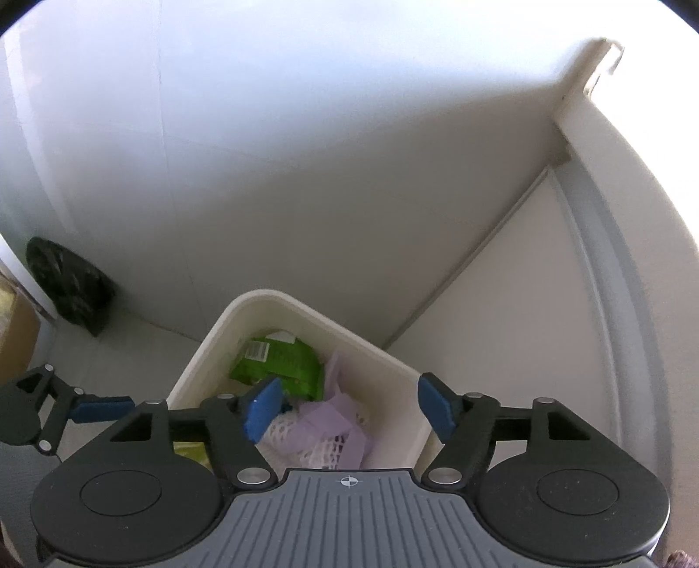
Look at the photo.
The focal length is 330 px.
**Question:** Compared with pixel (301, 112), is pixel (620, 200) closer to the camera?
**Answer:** yes

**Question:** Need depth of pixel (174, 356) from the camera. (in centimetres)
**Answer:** approx. 68.4 centimetres

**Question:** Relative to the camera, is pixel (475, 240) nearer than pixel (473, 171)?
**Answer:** no

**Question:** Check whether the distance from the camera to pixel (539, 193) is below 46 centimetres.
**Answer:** yes

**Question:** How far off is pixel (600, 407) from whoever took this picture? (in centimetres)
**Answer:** approx. 13.5 centimetres

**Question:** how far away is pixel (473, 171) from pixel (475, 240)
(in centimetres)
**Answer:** approx. 8.6 centimetres

